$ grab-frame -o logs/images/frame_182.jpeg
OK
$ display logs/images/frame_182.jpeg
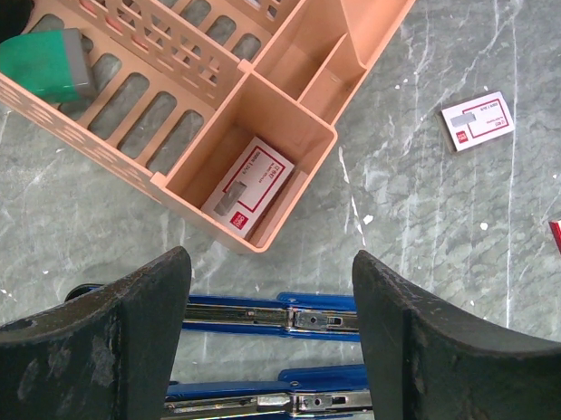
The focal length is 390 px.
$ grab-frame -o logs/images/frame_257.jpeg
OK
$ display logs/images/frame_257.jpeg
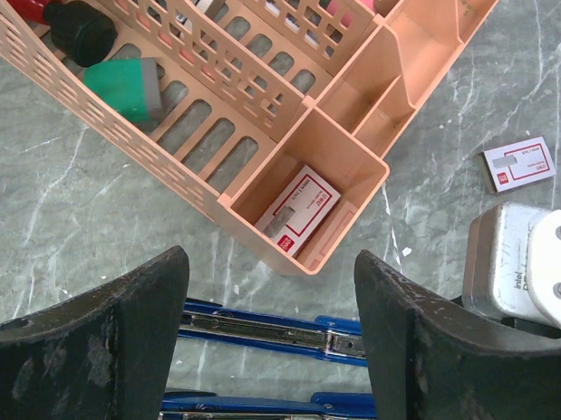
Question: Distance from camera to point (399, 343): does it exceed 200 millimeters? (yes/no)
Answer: No

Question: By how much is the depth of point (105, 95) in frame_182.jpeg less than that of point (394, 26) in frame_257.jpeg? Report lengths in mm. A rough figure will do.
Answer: 54

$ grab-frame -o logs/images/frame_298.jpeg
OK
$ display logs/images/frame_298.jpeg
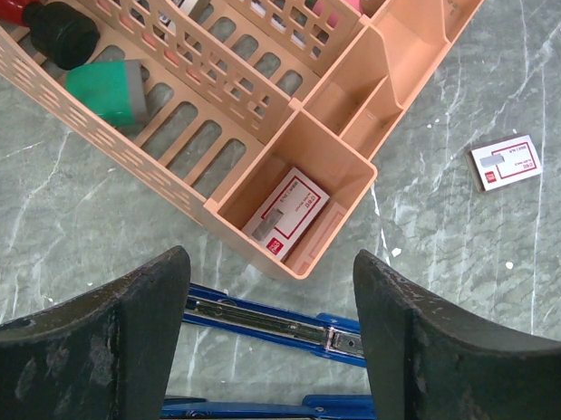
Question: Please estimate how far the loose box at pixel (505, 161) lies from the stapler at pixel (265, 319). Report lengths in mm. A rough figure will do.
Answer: 258

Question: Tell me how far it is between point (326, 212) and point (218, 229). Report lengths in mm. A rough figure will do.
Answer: 92

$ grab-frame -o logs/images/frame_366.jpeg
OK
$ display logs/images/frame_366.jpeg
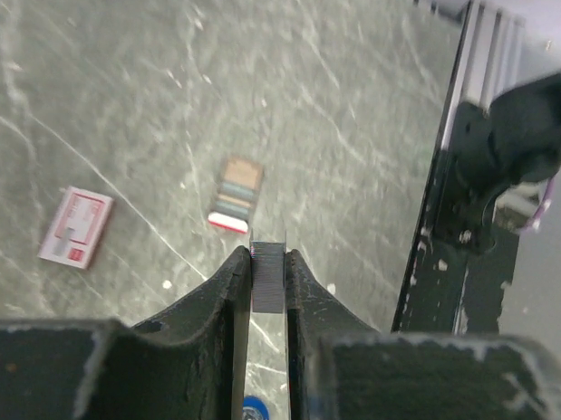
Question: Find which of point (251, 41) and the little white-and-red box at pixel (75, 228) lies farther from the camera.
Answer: point (251, 41)

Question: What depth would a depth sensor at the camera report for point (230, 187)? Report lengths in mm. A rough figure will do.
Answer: 402

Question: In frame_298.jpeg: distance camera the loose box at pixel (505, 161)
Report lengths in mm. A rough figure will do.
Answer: 353

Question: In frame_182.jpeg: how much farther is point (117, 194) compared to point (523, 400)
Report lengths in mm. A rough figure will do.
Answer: 231

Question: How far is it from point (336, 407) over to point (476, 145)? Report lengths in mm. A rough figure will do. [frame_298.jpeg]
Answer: 262

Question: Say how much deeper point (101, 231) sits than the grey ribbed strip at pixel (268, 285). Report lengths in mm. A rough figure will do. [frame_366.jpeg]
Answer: 230

